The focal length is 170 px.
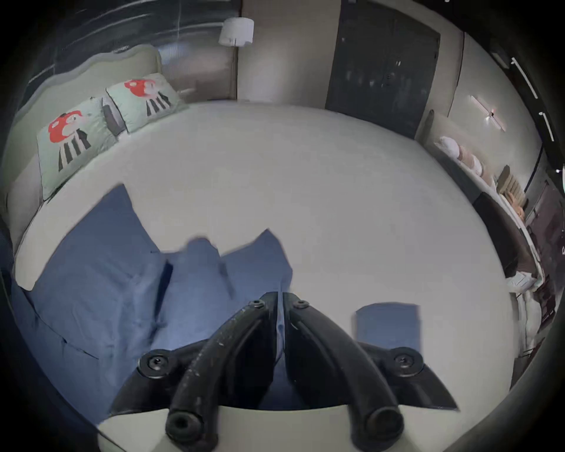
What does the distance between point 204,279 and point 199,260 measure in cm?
2.2

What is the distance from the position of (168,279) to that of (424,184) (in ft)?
1.788

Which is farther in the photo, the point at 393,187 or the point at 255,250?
the point at 393,187

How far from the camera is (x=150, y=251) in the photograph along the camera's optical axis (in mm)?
145

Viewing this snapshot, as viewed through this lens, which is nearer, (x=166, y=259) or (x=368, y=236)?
(x=166, y=259)

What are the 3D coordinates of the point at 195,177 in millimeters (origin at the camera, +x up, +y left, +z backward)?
(77, 139, -237)

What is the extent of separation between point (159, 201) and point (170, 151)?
0.190 meters

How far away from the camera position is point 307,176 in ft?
0.860

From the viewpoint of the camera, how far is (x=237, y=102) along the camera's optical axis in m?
0.819

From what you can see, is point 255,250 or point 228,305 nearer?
point 228,305

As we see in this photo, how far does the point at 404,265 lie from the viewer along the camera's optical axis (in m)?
0.165

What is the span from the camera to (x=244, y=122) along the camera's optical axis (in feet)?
1.517

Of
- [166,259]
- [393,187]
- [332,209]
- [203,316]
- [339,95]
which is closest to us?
[203,316]

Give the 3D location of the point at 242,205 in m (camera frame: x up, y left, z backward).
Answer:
(0.026, 0.050, -0.203)

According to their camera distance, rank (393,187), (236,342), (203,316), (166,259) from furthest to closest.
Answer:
(393,187) > (166,259) > (203,316) > (236,342)

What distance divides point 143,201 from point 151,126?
642mm

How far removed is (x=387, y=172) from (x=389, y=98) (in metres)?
2.397

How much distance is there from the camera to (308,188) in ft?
0.789

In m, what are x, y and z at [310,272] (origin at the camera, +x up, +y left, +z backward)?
(-0.044, -0.027, -0.154)

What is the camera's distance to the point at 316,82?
66.92 inches

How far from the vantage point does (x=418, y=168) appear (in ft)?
1.296

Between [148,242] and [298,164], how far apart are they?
0.259 metres

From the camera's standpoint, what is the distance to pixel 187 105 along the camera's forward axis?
740 mm
